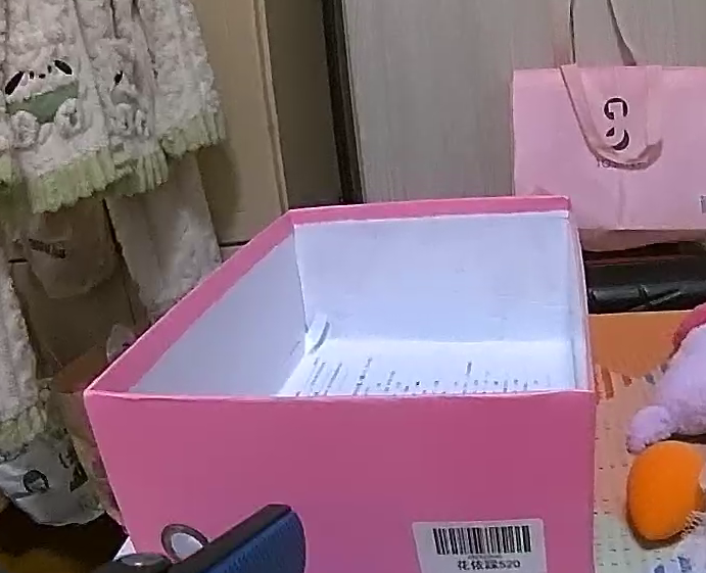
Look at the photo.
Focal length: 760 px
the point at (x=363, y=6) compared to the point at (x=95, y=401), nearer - the point at (x=95, y=401)
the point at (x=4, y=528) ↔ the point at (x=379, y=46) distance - 1295 mm
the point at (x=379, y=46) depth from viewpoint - 1166 mm
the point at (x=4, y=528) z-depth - 1552 mm
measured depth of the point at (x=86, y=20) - 1040 mm
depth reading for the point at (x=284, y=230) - 542 mm
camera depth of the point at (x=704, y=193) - 1004 mm
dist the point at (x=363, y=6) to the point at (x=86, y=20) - 430 mm
